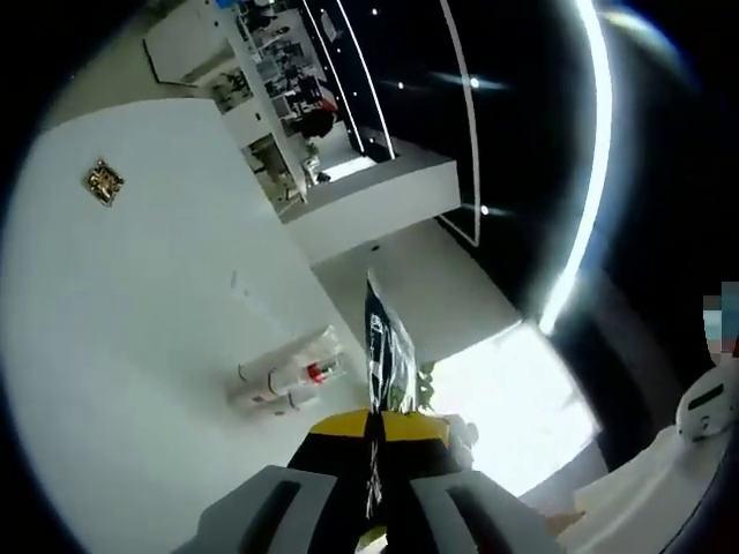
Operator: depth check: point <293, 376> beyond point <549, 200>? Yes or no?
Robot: No.
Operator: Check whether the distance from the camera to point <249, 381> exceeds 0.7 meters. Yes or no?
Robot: No.
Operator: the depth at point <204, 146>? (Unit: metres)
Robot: 0.4 meters.
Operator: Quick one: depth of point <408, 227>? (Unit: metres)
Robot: 3.8 meters.
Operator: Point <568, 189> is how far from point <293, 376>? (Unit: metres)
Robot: 2.5 meters.
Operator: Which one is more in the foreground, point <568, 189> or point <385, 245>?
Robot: Point <568, 189>.
